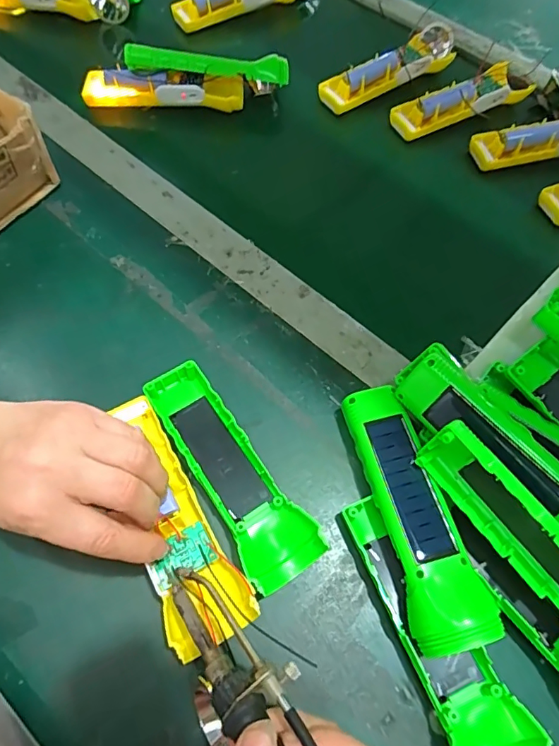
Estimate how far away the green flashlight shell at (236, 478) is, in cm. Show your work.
Edge pixels: (179, 365), (297, 576)
Real size ≈ 16.5 cm
Size in pixels = √((297 - 179)² + (576 - 365)²) = 242 px
Focal length ≈ 470 px
Depth = focal length · real size / size in pixels = 470 · 16.5 / 242 = 32.0 cm
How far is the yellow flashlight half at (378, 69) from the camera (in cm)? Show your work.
Edge pixels: (322, 104), (453, 33)
Real size ≈ 16.7 cm
Size in pixels = √((453 - 322)² + (104 - 33)²) = 149 px
Depth = focal length · real size / size in pixels = 470 · 16.7 / 149 = 52.7 cm
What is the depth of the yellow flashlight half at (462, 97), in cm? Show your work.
Edge pixels: (400, 137), (534, 84)
Real size ≈ 15.6 cm
Size in pixels = √((534 - 400)² + (137 - 84)²) = 144 px
Depth = focal length · real size / size in pixels = 470 · 15.6 / 144 = 50.9 cm
